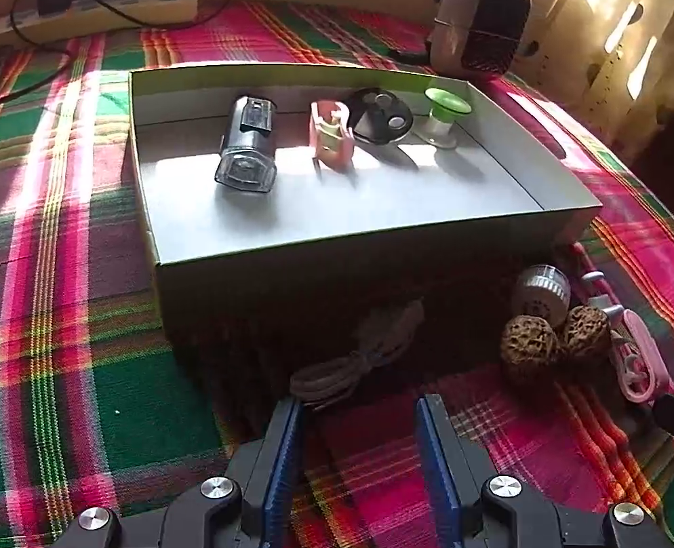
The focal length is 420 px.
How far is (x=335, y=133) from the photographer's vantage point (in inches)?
8.75

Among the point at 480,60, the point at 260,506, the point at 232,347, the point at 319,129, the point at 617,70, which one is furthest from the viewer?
the point at 617,70

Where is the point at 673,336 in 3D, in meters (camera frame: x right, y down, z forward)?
(0.225, 0.038, 0.211)

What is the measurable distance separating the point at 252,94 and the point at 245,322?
151 mm

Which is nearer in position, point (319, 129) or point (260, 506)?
point (260, 506)

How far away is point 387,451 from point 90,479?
0.314ft

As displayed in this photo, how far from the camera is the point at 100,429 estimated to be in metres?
0.11

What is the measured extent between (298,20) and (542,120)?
0.31 m

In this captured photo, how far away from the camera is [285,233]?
0.18 m

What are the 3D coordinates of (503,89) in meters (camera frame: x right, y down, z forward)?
(0.198, -0.227, 0.444)

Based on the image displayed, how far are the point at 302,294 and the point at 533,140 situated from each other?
203 mm

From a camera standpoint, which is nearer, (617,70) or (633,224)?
(633,224)

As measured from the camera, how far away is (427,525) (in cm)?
11.2

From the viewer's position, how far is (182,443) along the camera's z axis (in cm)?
11.4

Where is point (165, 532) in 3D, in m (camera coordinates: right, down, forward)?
(-0.032, 0.046, 0.061)

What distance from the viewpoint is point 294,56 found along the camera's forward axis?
336 mm

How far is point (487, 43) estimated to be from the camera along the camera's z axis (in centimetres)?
36.9

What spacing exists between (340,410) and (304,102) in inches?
7.66

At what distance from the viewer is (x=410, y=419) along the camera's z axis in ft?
0.45

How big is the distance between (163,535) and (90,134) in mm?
219

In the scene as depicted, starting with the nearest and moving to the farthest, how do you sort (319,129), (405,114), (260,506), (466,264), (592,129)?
(260,506) → (466,264) → (319,129) → (405,114) → (592,129)

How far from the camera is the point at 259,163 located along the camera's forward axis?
183 mm

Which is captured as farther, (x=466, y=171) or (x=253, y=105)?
(x=466, y=171)
